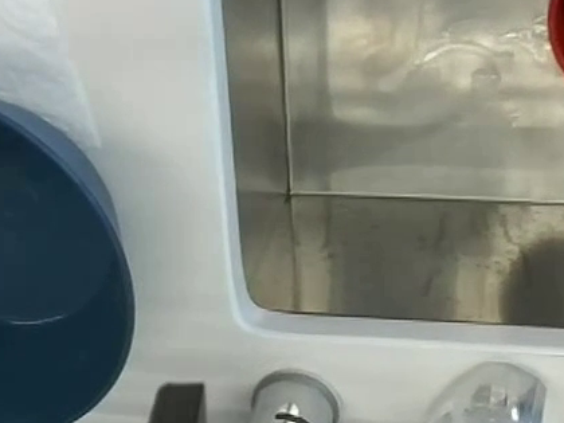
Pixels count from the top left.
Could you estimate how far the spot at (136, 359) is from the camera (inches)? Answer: 20 inches
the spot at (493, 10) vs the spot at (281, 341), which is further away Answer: the spot at (493, 10)
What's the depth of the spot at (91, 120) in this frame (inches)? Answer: 18 inches
